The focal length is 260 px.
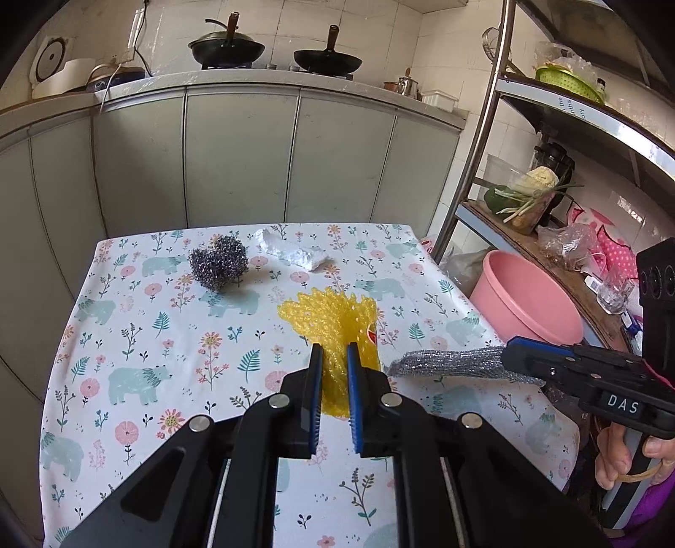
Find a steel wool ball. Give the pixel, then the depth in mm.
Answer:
[218, 261], 251 mm

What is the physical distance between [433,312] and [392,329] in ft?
0.229

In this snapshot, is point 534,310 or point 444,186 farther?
point 444,186

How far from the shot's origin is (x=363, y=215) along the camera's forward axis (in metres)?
1.147

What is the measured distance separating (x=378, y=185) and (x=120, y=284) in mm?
1041

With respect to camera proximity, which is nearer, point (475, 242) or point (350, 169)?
point (350, 169)

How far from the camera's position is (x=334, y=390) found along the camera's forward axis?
0.379 ft

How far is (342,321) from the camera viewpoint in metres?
0.136

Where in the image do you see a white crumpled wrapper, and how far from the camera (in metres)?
(295, 253), 0.320 metres

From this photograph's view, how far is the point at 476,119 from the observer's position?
88.6 cm

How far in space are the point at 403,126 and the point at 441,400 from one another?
1.053 meters

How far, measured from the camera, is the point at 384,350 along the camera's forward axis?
9.83 inches

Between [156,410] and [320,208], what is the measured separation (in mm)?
1002

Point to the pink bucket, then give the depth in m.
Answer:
(527,304), 0.428 m

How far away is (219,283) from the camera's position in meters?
0.247

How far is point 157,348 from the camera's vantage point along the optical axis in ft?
0.634

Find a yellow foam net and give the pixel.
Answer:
(333, 325)

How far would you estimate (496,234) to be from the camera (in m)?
0.543

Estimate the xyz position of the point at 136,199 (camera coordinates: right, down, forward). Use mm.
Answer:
(-752, -328, 723)

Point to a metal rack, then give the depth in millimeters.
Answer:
[485, 127], 507 millimeters

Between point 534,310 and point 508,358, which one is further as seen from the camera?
point 534,310

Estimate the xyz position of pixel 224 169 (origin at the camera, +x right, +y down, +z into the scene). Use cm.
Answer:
(-40.1, -42.3, 80.4)

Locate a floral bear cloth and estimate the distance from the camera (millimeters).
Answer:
[148, 337], 198 millimeters
